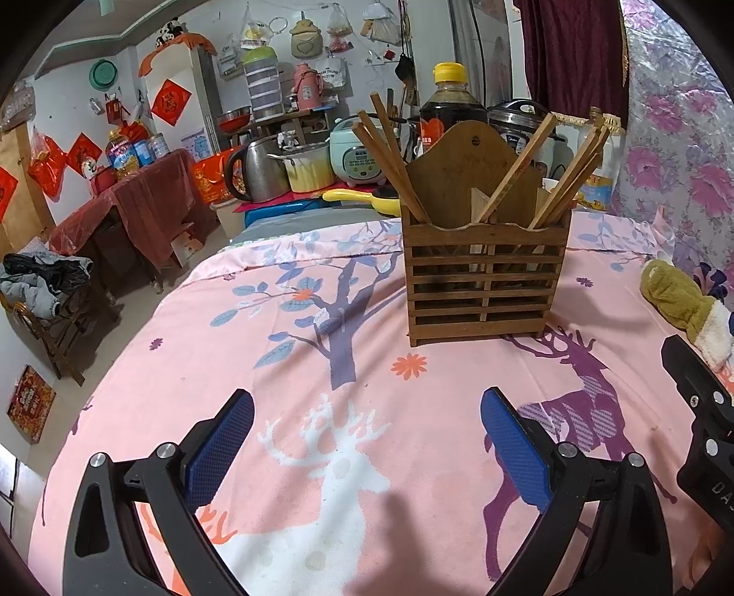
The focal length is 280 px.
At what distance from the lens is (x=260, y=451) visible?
0.187 m

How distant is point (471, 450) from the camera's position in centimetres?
17.3

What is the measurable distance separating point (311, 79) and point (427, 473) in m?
2.128

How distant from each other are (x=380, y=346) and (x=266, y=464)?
0.149 m

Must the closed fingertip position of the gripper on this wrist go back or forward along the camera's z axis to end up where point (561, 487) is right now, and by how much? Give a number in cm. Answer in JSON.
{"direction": "back", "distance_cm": 8.2}

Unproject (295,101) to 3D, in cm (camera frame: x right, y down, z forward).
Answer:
(-52.2, -151.3, 155.5)

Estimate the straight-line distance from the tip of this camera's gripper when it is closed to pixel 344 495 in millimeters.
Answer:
92

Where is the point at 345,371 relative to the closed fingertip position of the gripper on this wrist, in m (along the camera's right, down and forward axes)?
(-0.020, 0.018, 0.116)

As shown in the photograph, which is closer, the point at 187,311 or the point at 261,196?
the point at 187,311

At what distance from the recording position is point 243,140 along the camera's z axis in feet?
5.480

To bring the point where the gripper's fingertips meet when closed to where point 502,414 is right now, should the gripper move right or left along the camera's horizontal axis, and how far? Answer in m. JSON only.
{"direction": "right", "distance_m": 0.049}

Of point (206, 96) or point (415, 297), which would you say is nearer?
point (415, 297)

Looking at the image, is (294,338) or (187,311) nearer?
(294,338)

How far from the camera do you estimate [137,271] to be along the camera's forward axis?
5.777 ft

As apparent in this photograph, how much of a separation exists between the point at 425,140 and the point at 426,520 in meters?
0.328

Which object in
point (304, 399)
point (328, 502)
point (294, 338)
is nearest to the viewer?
point (328, 502)

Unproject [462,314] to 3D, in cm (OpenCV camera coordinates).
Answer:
(8.4, 0.2, 24.3)

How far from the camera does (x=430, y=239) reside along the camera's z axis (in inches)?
8.10

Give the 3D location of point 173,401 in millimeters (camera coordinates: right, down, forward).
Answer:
(-200, 92, 229)

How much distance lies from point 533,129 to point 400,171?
30.76 inches

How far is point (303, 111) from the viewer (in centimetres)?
149.8

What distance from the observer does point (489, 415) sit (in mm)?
103

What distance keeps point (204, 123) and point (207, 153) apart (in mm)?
259

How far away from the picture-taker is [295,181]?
0.831m

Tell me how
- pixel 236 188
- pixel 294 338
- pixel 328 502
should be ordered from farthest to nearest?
pixel 236 188 > pixel 294 338 > pixel 328 502

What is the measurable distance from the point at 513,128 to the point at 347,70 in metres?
1.747

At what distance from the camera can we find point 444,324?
0.251m
